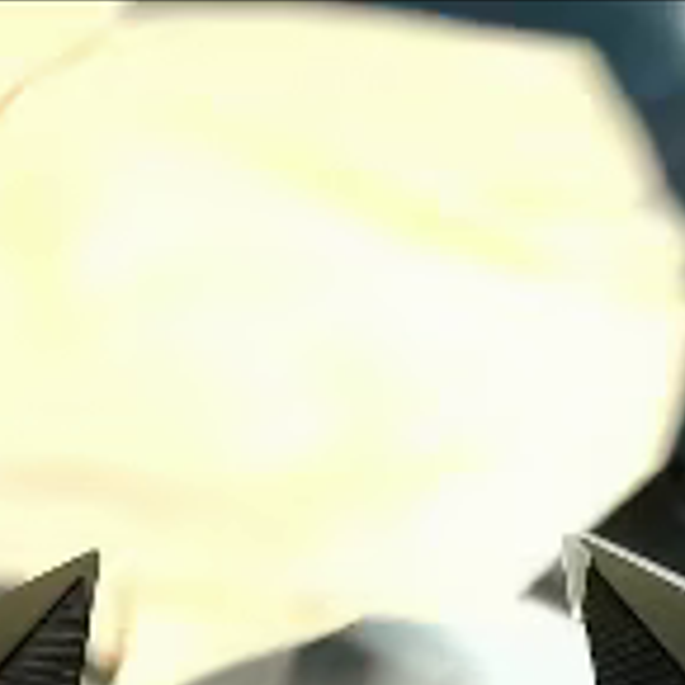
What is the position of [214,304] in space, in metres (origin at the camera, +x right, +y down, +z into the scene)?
(-0.042, -0.012, 0.377)

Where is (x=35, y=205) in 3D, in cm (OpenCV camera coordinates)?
(-10.1, -4.5, 37.5)

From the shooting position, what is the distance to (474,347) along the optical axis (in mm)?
371

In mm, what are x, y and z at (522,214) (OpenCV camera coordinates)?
(56, -40, 360)

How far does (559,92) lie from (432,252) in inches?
2.44

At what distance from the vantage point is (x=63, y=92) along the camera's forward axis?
0.37 metres

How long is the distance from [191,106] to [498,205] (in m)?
0.10

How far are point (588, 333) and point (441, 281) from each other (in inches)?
1.97

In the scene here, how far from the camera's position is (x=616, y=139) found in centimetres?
35.2

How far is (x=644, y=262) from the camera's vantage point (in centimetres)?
36.1

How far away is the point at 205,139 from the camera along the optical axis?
1.199 ft

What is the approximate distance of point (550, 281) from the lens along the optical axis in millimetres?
364

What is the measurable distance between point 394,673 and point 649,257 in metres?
0.17

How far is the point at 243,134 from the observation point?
0.36 m

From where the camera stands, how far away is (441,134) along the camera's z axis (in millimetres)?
357

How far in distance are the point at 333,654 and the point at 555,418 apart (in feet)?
0.39

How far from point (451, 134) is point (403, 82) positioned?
0.85 inches

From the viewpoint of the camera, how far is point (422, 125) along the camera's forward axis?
35.7 centimetres
